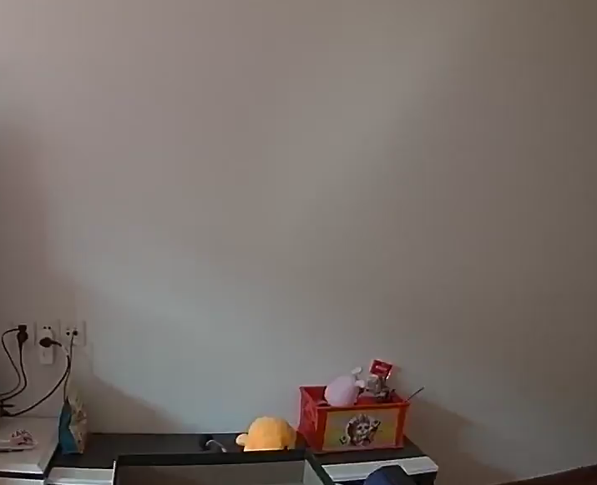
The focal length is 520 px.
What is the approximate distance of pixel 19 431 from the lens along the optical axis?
1291 mm

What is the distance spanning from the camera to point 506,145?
1.994 meters

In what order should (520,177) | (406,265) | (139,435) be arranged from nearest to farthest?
1. (139,435)
2. (406,265)
3. (520,177)

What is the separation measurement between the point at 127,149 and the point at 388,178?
910 millimetres

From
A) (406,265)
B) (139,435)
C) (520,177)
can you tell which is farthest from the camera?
(520,177)

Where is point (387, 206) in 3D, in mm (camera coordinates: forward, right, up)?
(1834, 321, 132)

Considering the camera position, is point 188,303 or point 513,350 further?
point 513,350

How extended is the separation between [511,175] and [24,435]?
2025 millimetres

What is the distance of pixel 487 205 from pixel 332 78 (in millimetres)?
762

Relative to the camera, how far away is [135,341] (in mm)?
1587

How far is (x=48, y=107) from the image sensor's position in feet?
5.014

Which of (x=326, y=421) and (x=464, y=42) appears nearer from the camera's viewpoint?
(x=326, y=421)

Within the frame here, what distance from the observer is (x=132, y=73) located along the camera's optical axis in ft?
5.275

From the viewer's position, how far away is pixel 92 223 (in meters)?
1.558

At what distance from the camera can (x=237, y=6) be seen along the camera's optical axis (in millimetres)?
1713

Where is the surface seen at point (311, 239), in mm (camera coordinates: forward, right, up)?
(1754, 46, 9)

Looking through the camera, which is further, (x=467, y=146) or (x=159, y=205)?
(x=467, y=146)

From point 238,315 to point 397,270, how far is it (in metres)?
0.598

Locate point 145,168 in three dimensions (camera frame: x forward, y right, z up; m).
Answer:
(1.611, -0.485, 0.248)

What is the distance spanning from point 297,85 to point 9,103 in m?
0.986

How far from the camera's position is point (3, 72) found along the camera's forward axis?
58.62 inches

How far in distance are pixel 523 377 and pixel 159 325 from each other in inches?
59.87

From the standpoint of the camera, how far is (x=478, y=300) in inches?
76.20
